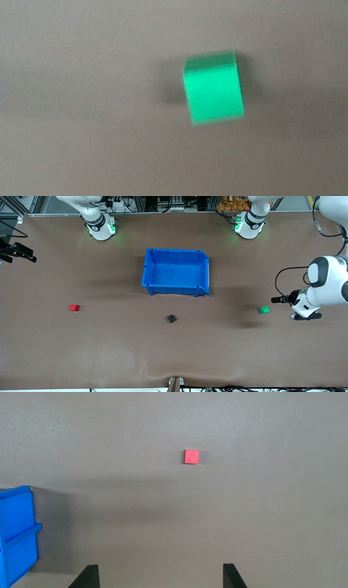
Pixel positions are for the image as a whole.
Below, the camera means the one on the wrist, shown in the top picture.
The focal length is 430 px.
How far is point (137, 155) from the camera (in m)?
0.326
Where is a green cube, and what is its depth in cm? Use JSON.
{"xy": [212, 88], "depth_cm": 27.0}
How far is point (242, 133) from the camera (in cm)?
32.1
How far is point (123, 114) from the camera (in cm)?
31.2
